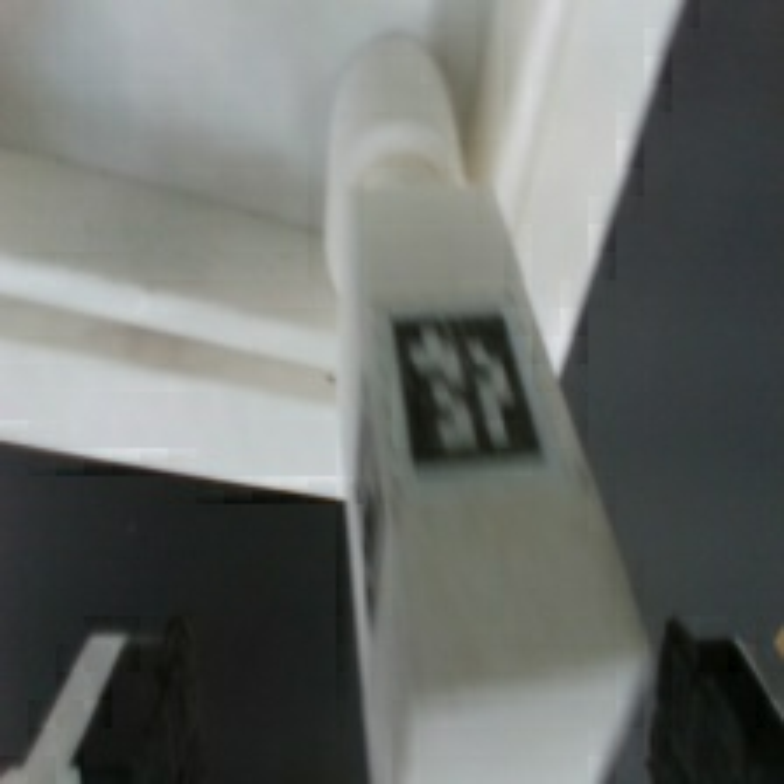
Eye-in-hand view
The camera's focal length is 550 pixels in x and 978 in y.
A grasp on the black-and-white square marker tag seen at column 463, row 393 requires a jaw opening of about 19 mm.
